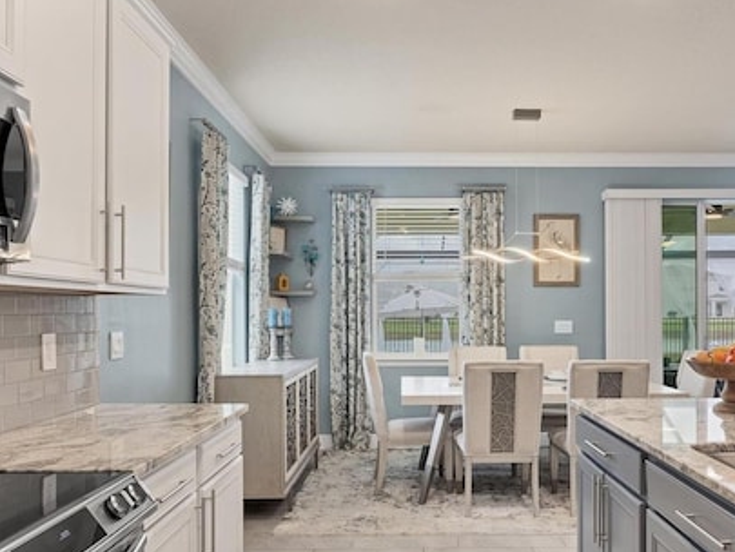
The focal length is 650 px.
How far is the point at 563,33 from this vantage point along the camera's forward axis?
332cm

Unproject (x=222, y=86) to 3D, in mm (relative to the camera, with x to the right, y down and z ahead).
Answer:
(-908, -1195, 4260)

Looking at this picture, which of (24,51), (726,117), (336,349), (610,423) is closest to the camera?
(24,51)

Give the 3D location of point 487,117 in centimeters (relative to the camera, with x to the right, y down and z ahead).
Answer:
(89, -116, 476)

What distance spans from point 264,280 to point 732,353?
359 centimetres

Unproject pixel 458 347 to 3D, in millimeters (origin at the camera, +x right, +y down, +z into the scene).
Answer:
(780, 615, 5450)

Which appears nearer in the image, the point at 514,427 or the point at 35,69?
the point at 35,69

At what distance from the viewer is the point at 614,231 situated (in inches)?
226

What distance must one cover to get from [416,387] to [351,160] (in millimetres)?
2402

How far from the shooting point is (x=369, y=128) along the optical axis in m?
5.12

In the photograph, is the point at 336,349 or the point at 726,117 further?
the point at 336,349

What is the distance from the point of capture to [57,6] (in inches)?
75.6

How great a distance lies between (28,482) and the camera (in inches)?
60.1

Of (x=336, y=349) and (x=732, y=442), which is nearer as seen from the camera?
(x=732, y=442)

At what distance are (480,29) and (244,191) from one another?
2522mm

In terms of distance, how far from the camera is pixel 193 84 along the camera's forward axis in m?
3.91

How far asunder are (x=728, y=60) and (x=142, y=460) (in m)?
3.67

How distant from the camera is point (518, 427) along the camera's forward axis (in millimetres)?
3928

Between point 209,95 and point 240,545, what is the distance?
108 inches

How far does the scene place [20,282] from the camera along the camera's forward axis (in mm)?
1741

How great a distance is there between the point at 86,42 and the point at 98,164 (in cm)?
36

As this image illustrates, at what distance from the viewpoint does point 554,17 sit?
10.3 ft

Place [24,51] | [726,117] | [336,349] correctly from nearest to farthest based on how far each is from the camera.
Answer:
[24,51]
[726,117]
[336,349]
